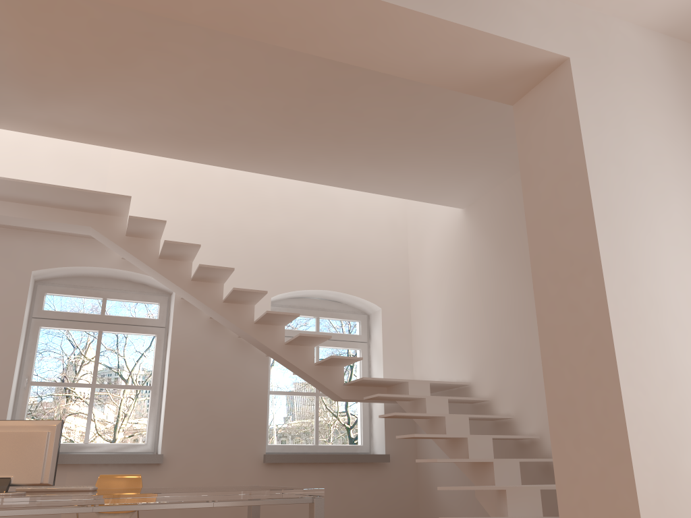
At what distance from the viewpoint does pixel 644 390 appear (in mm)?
2732

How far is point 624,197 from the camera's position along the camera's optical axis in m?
3.08

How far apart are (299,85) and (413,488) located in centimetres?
437

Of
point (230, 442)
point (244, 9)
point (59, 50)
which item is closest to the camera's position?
point (244, 9)

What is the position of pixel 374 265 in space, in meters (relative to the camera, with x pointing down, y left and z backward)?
(0.07, -0.33, -6.99)

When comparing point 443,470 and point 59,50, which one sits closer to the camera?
point 59,50

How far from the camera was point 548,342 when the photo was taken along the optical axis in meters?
3.15

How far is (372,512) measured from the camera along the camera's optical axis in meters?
6.09

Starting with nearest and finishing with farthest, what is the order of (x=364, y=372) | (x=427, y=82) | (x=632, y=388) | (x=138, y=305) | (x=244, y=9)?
(x=632, y=388) → (x=244, y=9) → (x=427, y=82) → (x=364, y=372) → (x=138, y=305)

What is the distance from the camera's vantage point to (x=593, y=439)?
2793 millimetres

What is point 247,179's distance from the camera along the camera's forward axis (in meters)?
6.71

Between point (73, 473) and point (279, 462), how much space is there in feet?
6.02

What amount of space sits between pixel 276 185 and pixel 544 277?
4.14 m

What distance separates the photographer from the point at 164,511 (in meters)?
5.37

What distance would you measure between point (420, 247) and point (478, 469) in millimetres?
3106

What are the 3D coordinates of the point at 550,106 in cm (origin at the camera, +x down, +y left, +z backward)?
(-86, -115, -336)

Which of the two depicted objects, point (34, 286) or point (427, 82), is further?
point (34, 286)

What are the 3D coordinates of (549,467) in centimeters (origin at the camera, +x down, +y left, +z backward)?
(160, -157, -460)

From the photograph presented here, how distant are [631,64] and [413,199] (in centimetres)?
272

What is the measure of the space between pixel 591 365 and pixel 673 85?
1850 mm

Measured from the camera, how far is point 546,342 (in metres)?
3.16

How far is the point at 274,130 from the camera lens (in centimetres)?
471

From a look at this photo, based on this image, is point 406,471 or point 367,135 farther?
point 406,471
